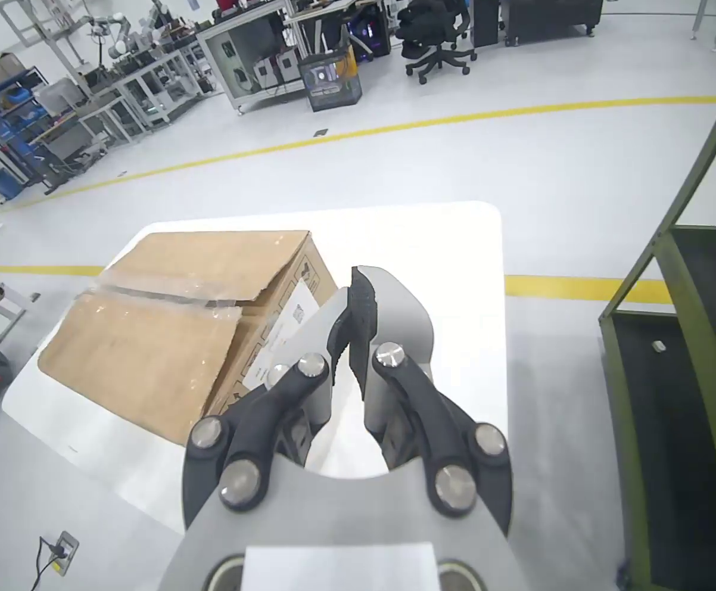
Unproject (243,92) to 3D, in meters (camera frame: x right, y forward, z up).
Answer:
(-1.312, 3.108, 2.322)

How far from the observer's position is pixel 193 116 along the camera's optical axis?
149.87 inches

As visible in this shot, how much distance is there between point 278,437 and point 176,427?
21.3 centimetres

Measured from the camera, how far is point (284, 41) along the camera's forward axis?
9.823 feet

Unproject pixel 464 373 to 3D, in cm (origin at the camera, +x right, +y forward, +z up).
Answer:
(12.9, 35.1, -9.6)

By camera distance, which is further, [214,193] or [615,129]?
[214,193]

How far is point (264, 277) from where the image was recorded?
0.297 m

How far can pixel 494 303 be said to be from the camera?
0.392 m

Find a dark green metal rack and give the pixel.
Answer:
(668, 344)

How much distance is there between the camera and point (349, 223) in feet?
1.898

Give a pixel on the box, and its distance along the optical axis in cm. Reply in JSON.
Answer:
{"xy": [156, 331], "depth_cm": 29.8}

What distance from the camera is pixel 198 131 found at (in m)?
3.296

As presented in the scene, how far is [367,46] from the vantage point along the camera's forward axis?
10.440ft

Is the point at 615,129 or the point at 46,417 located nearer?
the point at 46,417

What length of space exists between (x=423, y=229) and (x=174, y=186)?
282.5 cm

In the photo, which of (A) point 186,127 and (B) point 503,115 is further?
(A) point 186,127

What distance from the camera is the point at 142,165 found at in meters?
3.121

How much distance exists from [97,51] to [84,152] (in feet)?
4.759

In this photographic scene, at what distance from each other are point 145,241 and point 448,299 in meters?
0.475
